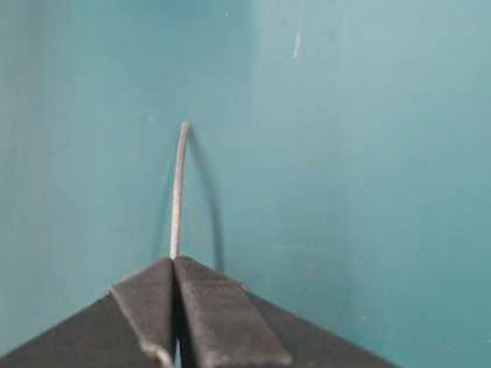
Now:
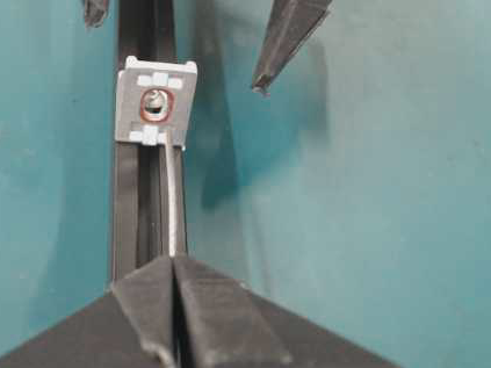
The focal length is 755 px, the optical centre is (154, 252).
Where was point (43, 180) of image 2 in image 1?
out of view
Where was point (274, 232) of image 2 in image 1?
out of view
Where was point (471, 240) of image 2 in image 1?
[248, 118]
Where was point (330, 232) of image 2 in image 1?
[56, 112]
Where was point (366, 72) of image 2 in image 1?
out of view
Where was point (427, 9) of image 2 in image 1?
out of view
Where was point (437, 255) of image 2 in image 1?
[192, 142]
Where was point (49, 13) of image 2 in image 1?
out of view
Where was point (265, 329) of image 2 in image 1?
on the gripper
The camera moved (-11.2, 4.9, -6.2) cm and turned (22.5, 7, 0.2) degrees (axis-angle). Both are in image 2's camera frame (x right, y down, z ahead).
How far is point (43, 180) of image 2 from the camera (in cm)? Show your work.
Match in image 1: out of view, so can't triangulate
Depth by eye ≈ 25.7 cm
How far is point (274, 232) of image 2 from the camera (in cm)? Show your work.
Match in image 1: out of view, so can't triangulate
Depth by eye ≈ 25.6 cm
